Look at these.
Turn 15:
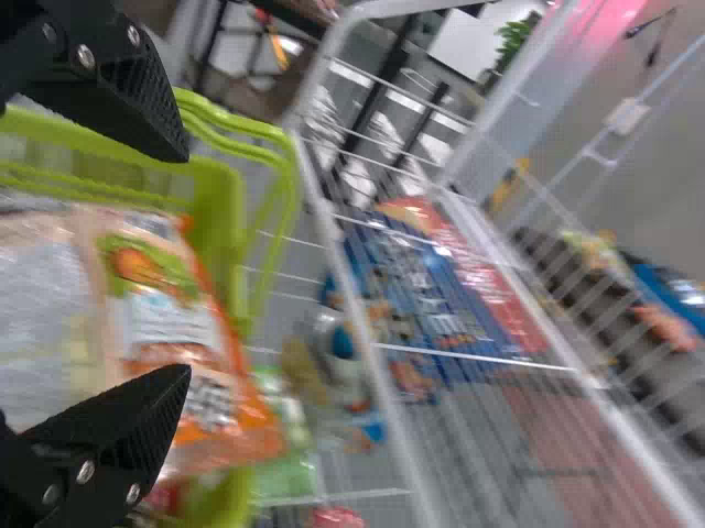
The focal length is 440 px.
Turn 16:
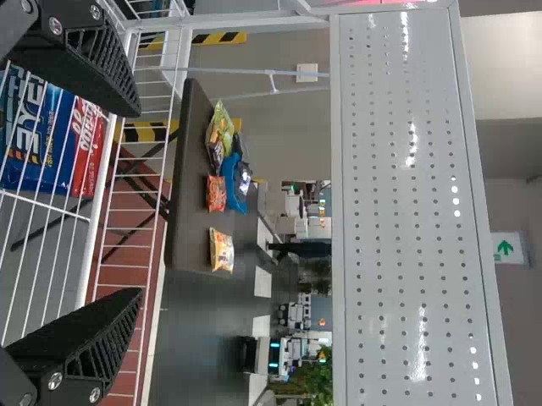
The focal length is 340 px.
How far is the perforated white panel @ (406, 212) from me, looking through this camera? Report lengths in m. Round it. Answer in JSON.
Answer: {"answer_m": 0.42}
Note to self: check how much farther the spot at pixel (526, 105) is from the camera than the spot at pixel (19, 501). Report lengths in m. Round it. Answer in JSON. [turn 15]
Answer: {"answer_m": 1.97}
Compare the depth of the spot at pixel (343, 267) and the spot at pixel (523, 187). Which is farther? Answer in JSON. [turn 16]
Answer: {"answer": "spot at pixel (523, 187)"}
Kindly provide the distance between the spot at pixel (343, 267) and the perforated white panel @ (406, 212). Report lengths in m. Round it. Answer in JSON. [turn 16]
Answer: {"answer_m": 0.11}
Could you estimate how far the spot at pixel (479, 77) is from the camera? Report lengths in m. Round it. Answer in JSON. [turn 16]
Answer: {"answer_m": 1.53}
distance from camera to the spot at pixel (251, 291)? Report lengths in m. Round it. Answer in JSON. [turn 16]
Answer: {"answer_m": 5.58}
